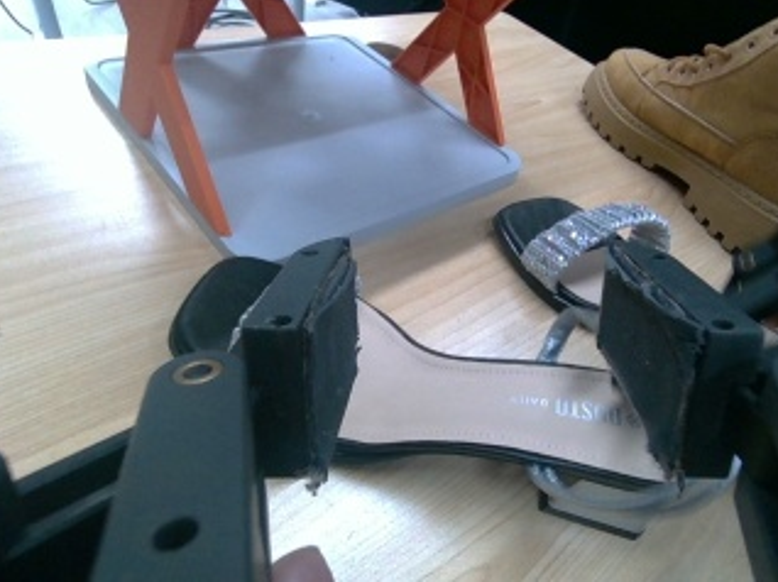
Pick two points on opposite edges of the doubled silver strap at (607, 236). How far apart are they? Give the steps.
Physical size ≈ 9.6 cm
Edge pixels: (525, 265), (662, 217)
Apparent size = √((662 - 525)² + (265 - 217)²) = 145 px
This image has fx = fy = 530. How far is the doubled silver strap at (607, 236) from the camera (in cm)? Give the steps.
Depth = focal length · physical size / apparent size = 530 · 9.6 / 145 = 35.1 cm
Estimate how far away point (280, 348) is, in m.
0.08
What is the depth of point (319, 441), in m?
0.09
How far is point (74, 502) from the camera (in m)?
0.07
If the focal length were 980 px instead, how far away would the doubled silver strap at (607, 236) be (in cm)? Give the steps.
Depth = focal length · physical size / apparent size = 980 · 9.6 / 145 = 64.9 cm
